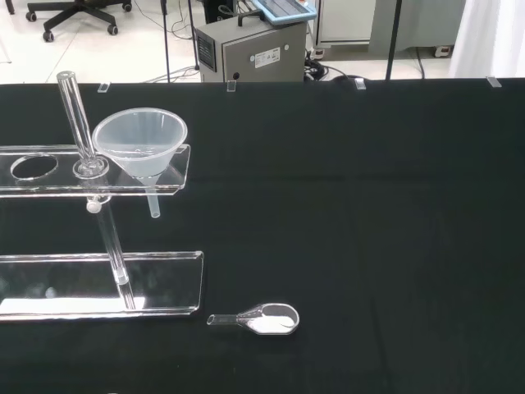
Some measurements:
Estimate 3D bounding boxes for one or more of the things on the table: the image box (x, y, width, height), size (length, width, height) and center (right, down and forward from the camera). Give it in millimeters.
clear glass scoop: [207, 304, 92, 31], [105, 29, 18], [-11, 145, 583] mm

